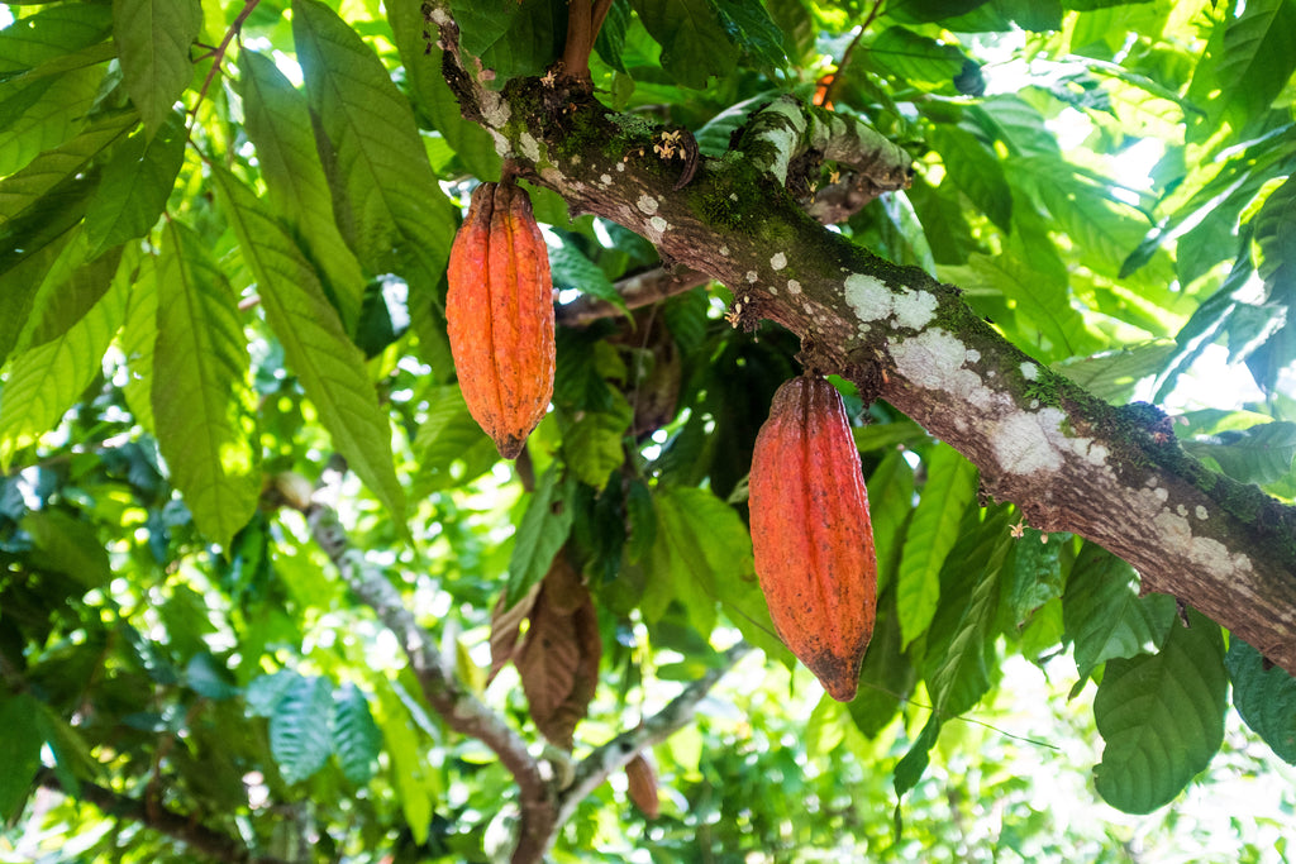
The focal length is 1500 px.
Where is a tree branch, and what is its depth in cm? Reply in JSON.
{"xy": [643, 736], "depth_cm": 178.2}
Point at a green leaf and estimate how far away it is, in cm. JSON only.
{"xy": [315, 343], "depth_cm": 99.7}
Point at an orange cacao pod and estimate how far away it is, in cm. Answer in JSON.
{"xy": [815, 534], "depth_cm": 77.7}
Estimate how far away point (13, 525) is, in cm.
163.6
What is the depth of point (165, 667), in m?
1.878
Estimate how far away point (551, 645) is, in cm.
140.3
